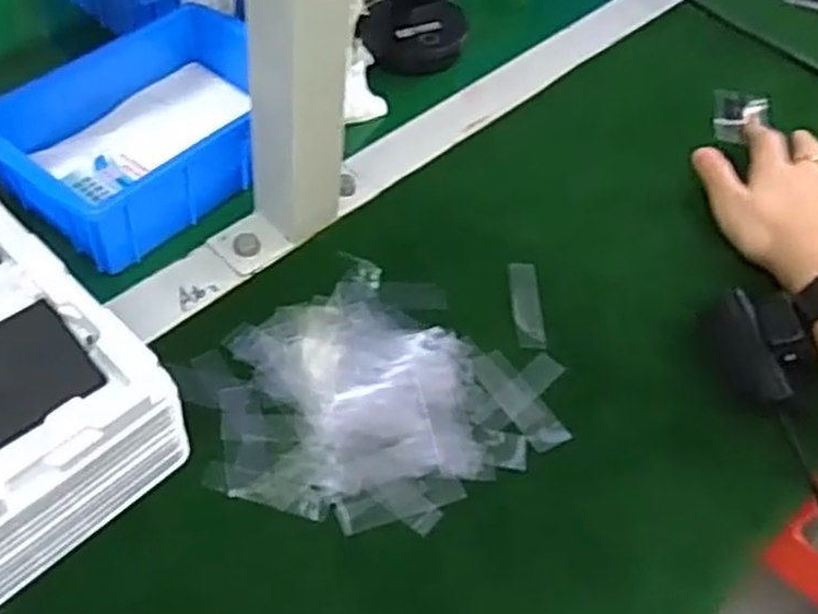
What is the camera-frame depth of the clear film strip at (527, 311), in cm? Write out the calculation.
Opposite edges: (519, 262), (533, 349)
Actual size parallel to the image plane: about 5.2 cm
Size in the image = sqrt((533 - 519)^2 + (349 - 262)^2) = 88 px
Focal length: about 820 px
Depth = focal length * actual size / size in the image = 820 * 5.2 / 88 = 48.5 cm
